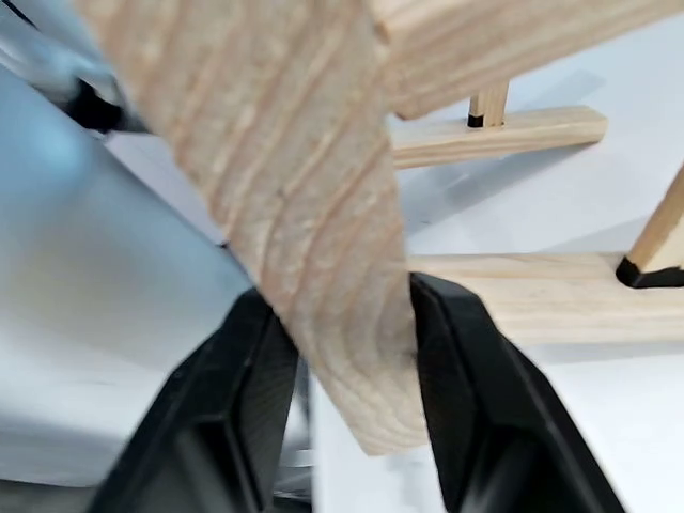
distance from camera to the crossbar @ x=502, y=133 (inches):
10.2
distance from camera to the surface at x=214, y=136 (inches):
2.2
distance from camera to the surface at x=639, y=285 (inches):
5.2
